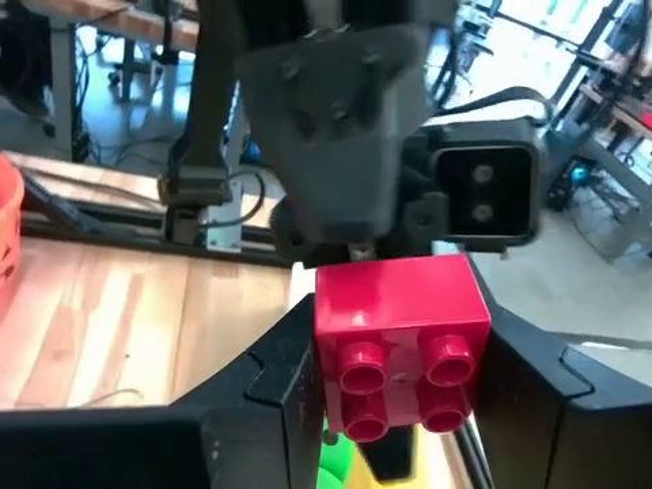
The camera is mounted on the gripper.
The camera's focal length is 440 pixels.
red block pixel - x=401, y=345
